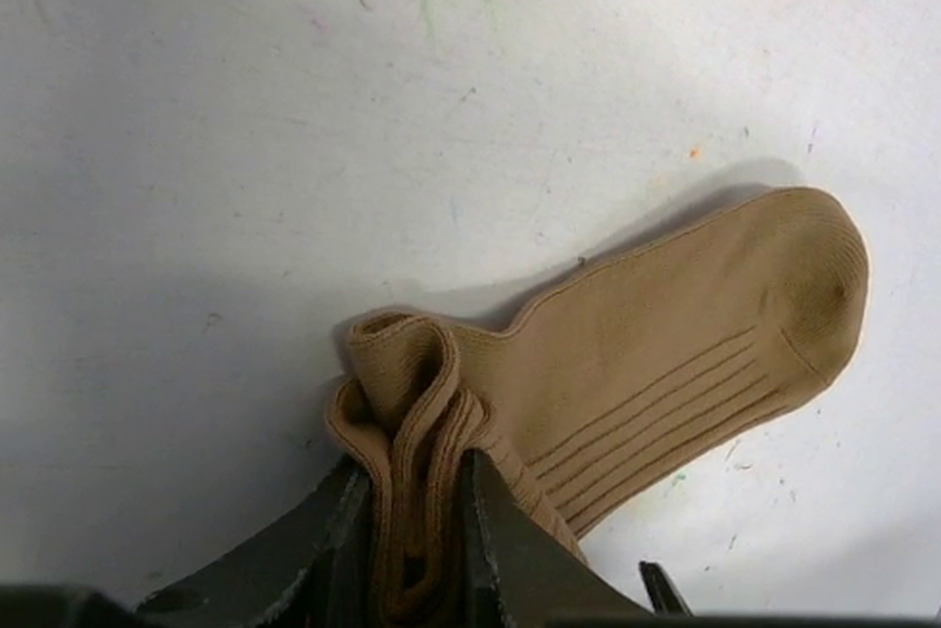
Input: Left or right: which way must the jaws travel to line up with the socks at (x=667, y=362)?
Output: right
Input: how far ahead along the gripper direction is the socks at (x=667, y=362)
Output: approx. 4.8 centimetres
